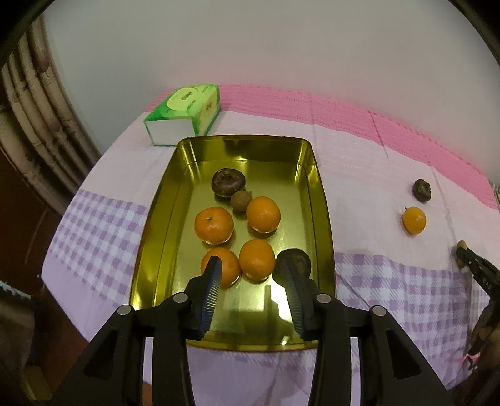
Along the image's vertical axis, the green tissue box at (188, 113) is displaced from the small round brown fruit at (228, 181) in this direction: up.
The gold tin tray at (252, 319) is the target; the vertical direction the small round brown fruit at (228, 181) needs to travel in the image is down.
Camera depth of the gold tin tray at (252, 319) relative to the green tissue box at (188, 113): closer.
